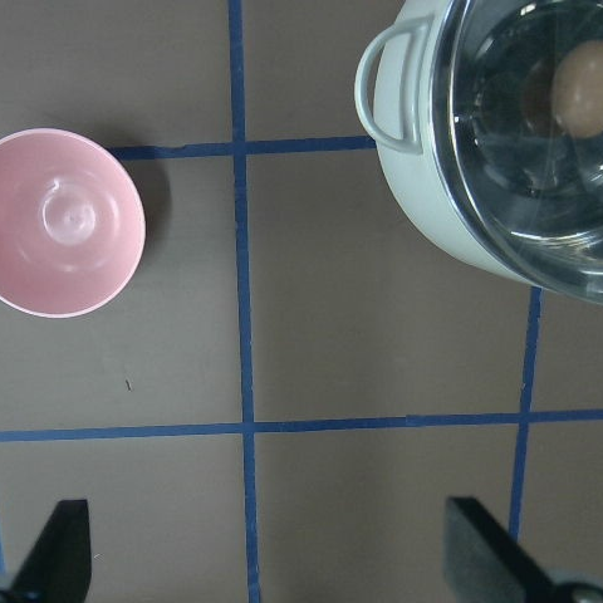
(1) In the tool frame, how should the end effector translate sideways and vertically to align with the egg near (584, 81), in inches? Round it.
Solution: right by 9 inches and up by 7 inches
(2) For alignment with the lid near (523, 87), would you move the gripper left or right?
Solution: right
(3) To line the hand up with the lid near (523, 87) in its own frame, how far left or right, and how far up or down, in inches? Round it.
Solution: right by 7 inches and up by 7 inches
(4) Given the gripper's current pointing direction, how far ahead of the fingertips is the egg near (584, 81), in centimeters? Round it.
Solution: 22 centimeters
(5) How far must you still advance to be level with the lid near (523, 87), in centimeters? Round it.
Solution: 24 centimeters
